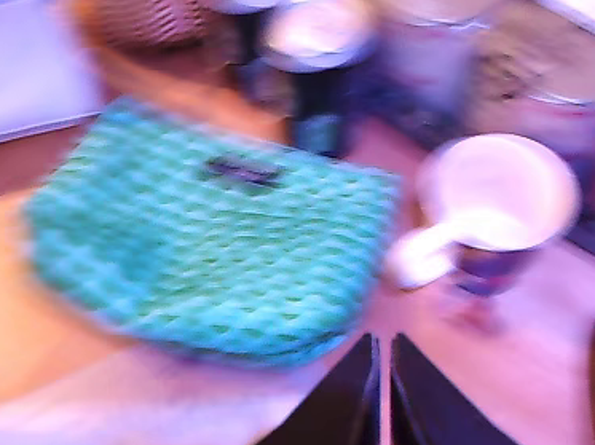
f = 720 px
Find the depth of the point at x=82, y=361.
45.9cm
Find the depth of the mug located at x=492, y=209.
41.6cm
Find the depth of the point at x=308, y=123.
48.7cm
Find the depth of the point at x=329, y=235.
45.5cm
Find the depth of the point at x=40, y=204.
46.6cm
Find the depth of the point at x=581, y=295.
46.9cm
